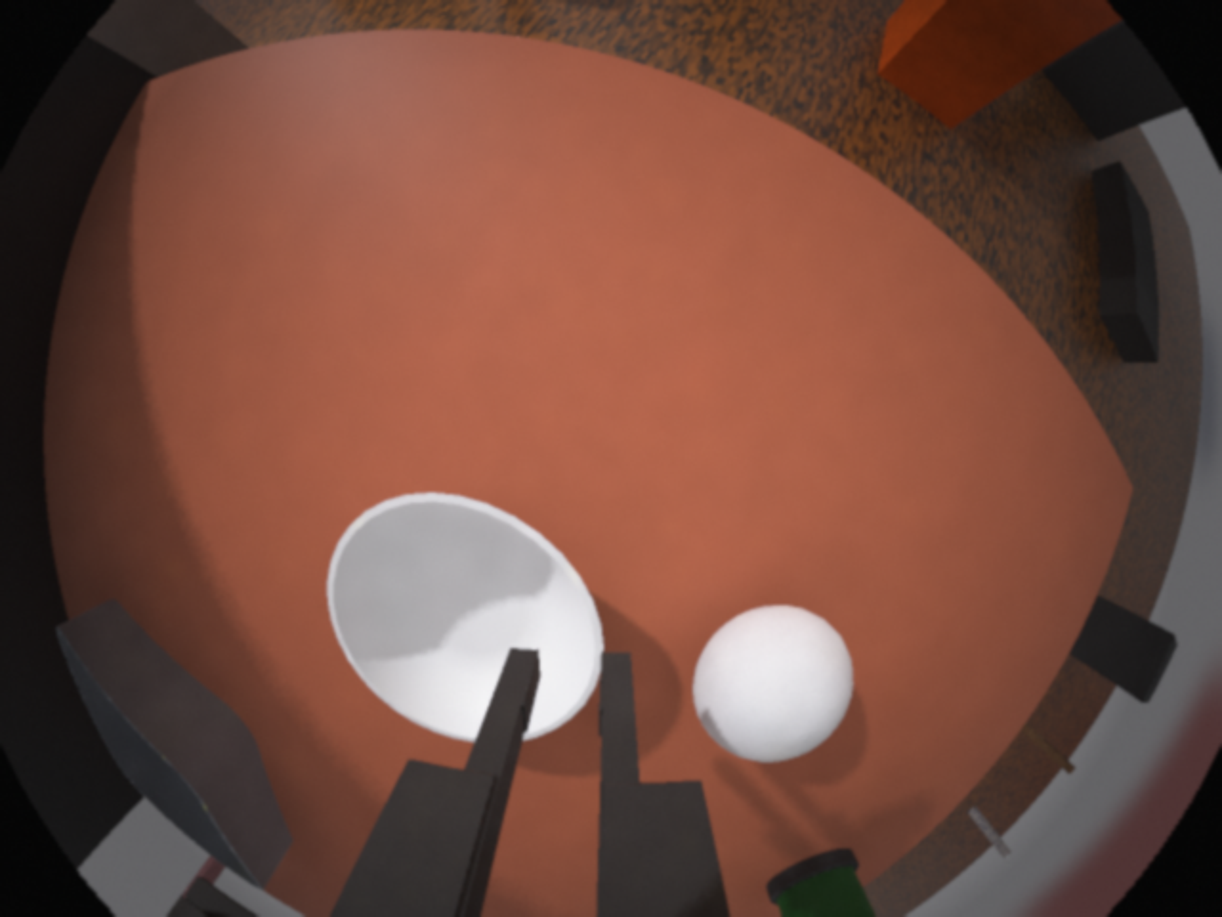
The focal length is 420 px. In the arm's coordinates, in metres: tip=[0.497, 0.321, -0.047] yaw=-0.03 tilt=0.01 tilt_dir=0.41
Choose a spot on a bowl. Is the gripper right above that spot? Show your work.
Bowl: at (461, 612)
Where the gripper would land: (578, 597)
Gap right in the image ≈ -0.054 m
Gap up in the image ≈ -0.023 m
Image right, in the arm's axes = (cos(yaw), sin(yaw)) = (cos(-0.03), sin(-0.03)) = (1.000, -0.030)
Image up, in the arm's axes = (-sin(yaw), cos(yaw)) = (0.030, 1.000)
Move = gap right × image right + gap up × image up = -0.054 × (1.000, -0.030) + (-0.023) × (0.030, 1.000) = (-0.055, -0.021) m
New position = tip + move = (0.497, 0.321) + (-0.055, -0.021) = (0.442, 0.300) m
Distance to move = √((-0.055)² + (-0.021)²) = 0.059 m
Lined up (within 0.02 m)? 0.059 ≥ 0.02, so no
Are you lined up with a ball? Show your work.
Ball: at (772, 682)
Where the gripper would land: (578, 597)
Gap right in the image ≈ 0.067 m
Gap up in the image ≈ -0.019 m
Image right, in the arm's axes = (cos(yaw), sin(yaw)) = (cos(-0.03), sin(-0.03)) = (1.000, -0.030)
Image up, in the arm's axes = (-sin(yaw), cos(yaw)) = (0.030, 1.000)
Move = gap right × image right + gap up × image up = 0.067 × (1.000, -0.030) + (-0.019) × (0.030, 1.000) = (0.066, -0.021) m
New position = tip + move = (0.497, 0.321) + (0.066, -0.021) = (0.563, 0.300) m
Distance to move = √(0.066² + (-0.021)²) = 0.069 m
Lined up (within 0.02 m)? 0.069 ≥ 0.02, so no
